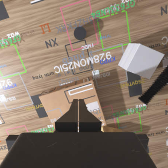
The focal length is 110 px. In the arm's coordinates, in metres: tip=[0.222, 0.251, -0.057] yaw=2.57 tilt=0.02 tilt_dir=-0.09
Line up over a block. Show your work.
Block: at (140, 59)
Spot straight below the gripper: (78, 92)
Error right in the picture: about 0.087 m
Error up in the picture: about 0.057 m
Picture right, in the arm's axes = (cos(yaw), sin(yaw)) = (cos(2.57), sin(2.57)) = (-0.841, 0.541)
Picture up, in the arm's axes = (-sin(yaw), cos(yaw)) = (-0.541, -0.841)
Move = error right * picture right + error up * picture up = 0.087 * (-0.841, 0.541) + 0.057 * (-0.541, -0.841) = (-0.104, -0.001) m
New position = tip + move = (0.222, 0.251) + (-0.104, -0.001) = (0.118, 0.250) m
Length of the move = sqrt((-0.104)^2 + (-0.001)^2) = 0.104 m
Lined up before moving (within 0.02 m)? 0.104 >= 0.02, so no
